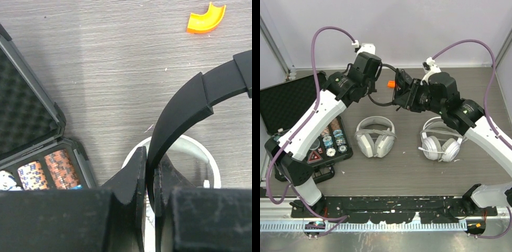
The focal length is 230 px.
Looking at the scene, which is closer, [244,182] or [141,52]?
[244,182]

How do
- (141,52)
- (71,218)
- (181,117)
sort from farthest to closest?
(141,52), (181,117), (71,218)

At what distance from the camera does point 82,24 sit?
19.16 inches

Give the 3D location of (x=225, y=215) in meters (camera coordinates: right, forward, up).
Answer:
(0.014, 0.030, -0.013)

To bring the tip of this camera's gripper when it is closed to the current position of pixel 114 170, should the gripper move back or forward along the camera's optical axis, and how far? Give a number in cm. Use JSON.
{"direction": "forward", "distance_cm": 30.2}

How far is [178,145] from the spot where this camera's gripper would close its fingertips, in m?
0.269

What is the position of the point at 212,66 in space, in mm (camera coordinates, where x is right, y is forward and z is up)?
(175, 438, 121)

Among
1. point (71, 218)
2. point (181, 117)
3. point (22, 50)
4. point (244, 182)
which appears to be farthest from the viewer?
point (22, 50)

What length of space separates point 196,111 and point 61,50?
458mm

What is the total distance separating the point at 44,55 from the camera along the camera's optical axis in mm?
492

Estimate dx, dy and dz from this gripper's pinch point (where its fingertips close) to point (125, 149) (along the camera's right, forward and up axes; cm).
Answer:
(-1.6, 30.2, -2.8)

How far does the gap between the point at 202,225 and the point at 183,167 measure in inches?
16.29

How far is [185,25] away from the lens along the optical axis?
454 millimetres

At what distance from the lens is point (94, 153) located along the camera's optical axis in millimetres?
459

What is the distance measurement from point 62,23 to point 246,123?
1.401 ft

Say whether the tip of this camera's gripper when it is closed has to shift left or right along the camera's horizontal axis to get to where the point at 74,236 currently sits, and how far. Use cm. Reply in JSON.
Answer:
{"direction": "left", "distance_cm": 2.3}

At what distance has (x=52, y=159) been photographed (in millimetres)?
400

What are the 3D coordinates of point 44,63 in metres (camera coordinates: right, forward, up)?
(-0.165, 0.491, 0.130)

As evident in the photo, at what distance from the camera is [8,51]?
0.335 meters

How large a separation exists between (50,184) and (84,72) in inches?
8.88

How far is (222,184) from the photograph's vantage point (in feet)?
1.363

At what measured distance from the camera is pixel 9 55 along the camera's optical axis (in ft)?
1.103

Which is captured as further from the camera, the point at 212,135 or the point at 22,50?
the point at 22,50

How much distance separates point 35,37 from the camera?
49.9 centimetres

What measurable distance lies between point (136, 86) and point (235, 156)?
237mm

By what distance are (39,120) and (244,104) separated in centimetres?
38.5

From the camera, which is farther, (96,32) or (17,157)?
(96,32)
